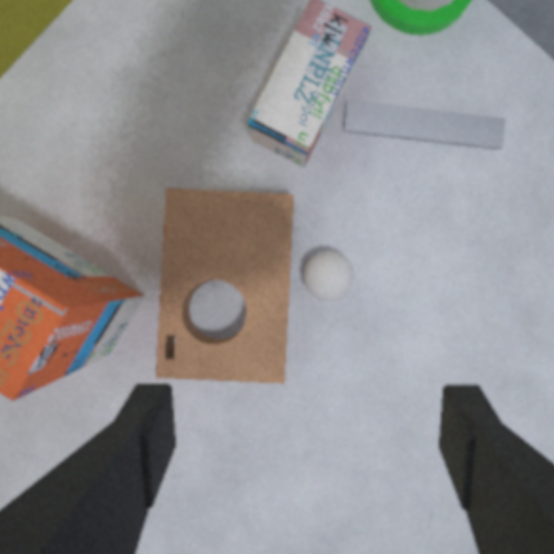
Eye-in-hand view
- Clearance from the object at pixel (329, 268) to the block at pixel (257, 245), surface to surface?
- roughly 1.1 centimeters
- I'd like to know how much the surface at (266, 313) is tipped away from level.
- roughly 0 degrees
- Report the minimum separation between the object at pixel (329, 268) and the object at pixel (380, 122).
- roughly 9.9 centimeters
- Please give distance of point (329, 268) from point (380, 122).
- roughly 13.0 centimeters
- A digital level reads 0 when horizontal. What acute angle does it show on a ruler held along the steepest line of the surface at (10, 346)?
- roughly 0 degrees
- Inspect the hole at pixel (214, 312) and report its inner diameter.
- roughly 4.9 centimeters
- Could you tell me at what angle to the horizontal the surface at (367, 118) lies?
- roughly 0 degrees
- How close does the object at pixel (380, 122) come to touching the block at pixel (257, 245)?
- roughly 7.0 centimeters
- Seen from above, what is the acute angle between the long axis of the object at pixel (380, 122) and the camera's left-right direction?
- roughly 6 degrees
